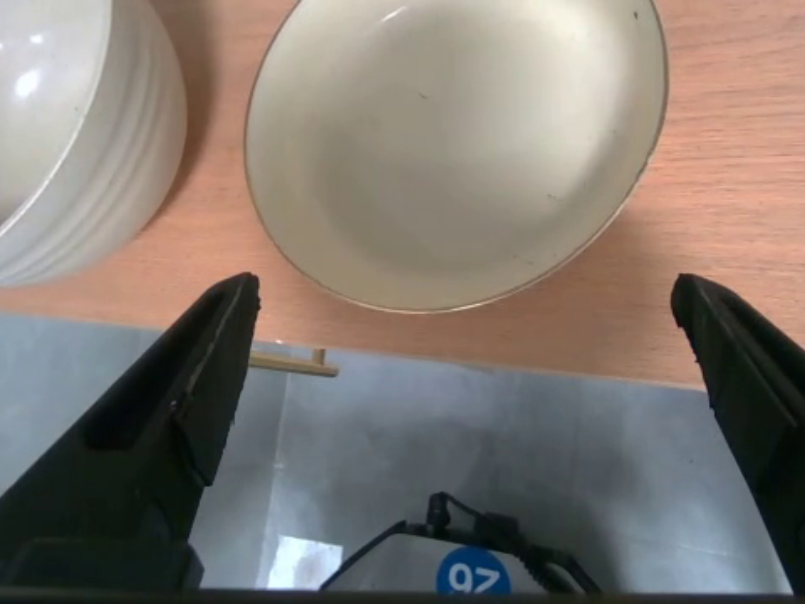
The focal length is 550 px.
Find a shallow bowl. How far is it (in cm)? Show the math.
Pixel: (457, 151)
Endpoints: (245, 156), (649, 156)
Apparent size = 649 - 245 = 404 px
Actual size ≈ 15.0 cm
Depth = focal length · actual size / apparent size = 550 · 15.0 / 404 = 20.4 cm
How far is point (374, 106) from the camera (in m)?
0.236
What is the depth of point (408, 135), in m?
0.228
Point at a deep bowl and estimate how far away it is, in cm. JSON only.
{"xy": [10, 136], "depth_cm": 26.8}
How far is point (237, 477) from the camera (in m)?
1.001
